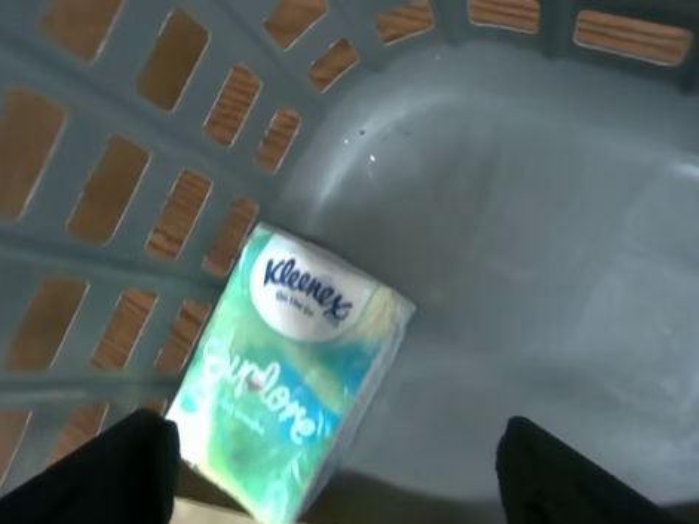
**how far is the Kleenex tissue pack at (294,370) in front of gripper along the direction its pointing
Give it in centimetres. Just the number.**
3.9

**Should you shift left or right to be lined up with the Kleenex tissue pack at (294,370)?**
left

